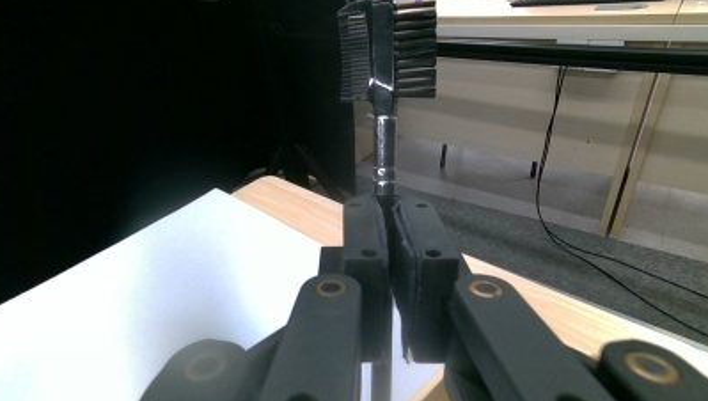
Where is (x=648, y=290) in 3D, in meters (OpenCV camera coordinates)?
(0.939, 0.286, 1.226)

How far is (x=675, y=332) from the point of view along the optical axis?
110.4cm

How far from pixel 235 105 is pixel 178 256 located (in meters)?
1.066

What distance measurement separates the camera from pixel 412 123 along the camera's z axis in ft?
5.412

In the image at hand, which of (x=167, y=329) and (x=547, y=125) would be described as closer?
(x=167, y=329)

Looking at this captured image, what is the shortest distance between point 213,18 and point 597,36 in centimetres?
117.3

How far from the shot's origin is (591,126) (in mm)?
1237

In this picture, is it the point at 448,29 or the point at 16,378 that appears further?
the point at 448,29

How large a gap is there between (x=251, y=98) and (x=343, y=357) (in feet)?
5.136

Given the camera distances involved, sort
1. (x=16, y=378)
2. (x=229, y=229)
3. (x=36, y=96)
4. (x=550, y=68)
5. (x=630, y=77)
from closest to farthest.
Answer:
1. (x=16, y=378)
2. (x=229, y=229)
3. (x=36, y=96)
4. (x=630, y=77)
5. (x=550, y=68)

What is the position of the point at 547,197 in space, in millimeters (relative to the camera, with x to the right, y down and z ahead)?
(808, -11, 1613)

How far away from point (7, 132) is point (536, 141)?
1.538 metres

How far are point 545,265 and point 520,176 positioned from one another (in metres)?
0.539

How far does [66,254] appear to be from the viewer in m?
1.093

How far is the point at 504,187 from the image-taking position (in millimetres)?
1722

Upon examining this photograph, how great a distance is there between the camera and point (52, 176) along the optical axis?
1009 mm

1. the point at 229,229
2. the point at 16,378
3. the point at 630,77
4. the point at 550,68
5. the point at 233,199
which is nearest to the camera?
the point at 16,378

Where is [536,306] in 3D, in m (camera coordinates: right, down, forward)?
(0.188, 0.109, 0.396)

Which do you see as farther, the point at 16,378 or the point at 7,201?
the point at 7,201

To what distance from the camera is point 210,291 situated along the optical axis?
1.431ft

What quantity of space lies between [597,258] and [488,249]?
36.2 centimetres

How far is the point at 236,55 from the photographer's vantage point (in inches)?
55.38

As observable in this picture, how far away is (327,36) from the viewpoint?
1.265 metres
